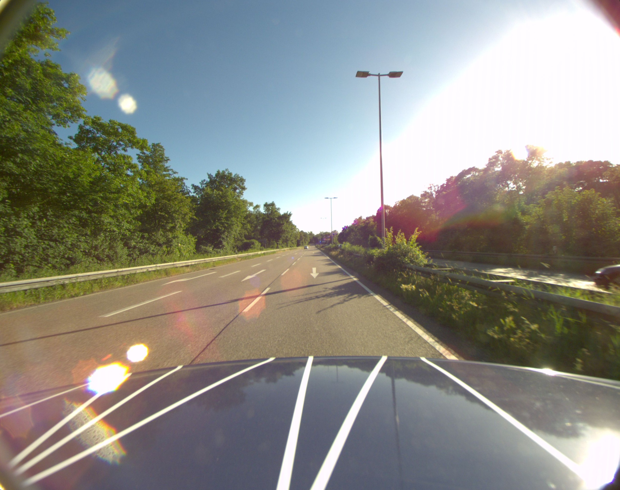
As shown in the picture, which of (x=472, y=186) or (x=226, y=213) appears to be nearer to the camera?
(x=226, y=213)

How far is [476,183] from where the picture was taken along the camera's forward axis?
40.7 metres

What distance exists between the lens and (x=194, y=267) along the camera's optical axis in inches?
648

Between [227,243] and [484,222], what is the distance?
30262 millimetres

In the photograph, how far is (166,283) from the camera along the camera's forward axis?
453 inches

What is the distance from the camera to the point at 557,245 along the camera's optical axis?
51.4ft

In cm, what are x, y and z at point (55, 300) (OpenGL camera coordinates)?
(-851, -178, -724)

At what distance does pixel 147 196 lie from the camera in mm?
16777

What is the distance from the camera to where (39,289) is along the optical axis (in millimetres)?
7103

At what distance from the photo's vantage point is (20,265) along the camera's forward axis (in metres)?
9.39

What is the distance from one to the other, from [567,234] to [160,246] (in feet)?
113

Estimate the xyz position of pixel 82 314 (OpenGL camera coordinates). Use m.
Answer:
(-6.35, -1.86, -6.06)

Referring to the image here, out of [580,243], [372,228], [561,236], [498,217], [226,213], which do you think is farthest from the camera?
[372,228]

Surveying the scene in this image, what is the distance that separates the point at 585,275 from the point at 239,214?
30998 millimetres

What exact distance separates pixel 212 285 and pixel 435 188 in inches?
2538

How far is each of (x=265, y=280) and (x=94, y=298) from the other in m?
6.45

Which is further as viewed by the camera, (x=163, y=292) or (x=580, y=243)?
(x=580, y=243)

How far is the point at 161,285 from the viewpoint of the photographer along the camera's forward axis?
35.4 feet

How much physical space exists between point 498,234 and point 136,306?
25.9 m

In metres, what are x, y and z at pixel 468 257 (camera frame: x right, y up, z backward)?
(13.56, -0.85, -18.72)

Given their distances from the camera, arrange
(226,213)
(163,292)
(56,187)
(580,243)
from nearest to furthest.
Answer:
1. (163,292)
2. (56,187)
3. (580,243)
4. (226,213)

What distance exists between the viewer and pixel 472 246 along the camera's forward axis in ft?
76.9
